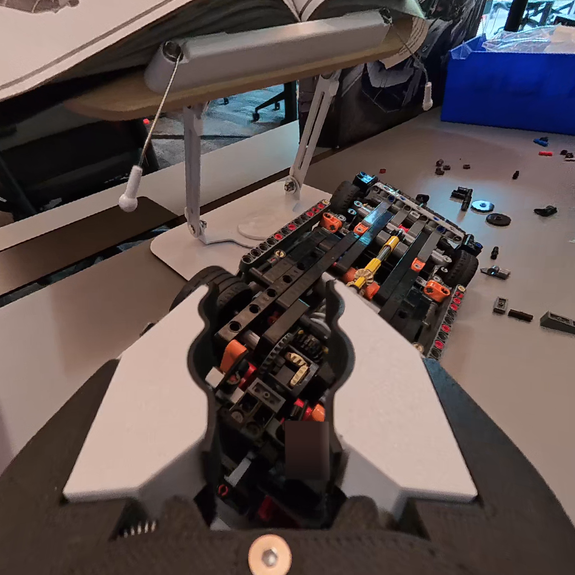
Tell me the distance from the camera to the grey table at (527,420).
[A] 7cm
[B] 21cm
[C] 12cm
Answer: B
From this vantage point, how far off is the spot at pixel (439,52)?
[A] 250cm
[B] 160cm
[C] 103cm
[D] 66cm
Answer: D
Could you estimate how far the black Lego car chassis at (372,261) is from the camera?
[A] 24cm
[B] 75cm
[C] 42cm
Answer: A
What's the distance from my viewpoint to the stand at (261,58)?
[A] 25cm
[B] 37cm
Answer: A
